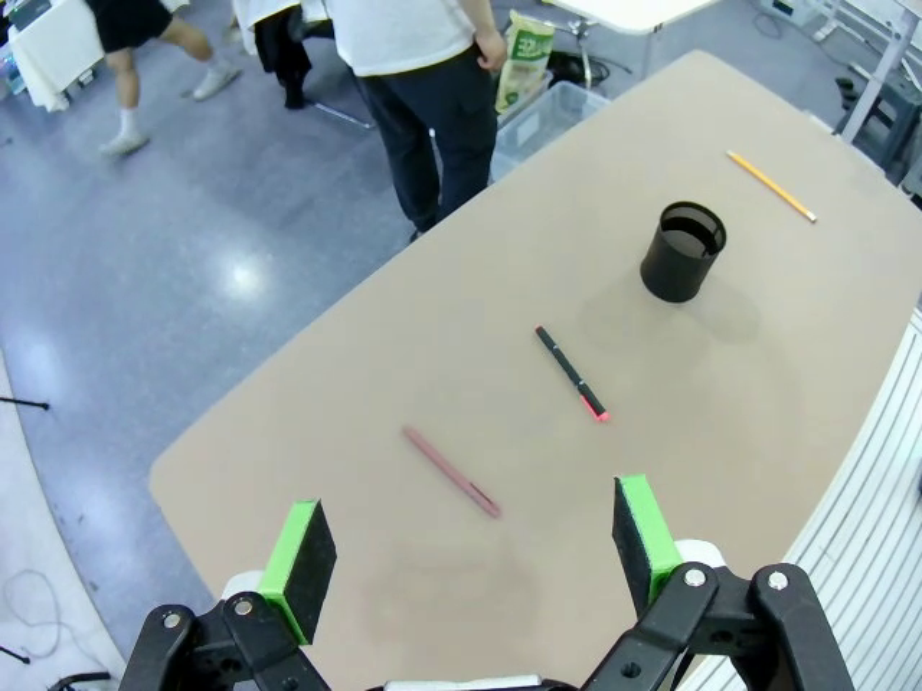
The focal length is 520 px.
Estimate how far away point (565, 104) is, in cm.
194.1
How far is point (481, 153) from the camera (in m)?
1.335
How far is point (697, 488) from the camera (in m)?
0.528
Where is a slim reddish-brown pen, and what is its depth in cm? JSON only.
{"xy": [466, 485], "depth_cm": 54.5}
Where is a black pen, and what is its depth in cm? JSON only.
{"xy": [597, 409], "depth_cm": 56.7}
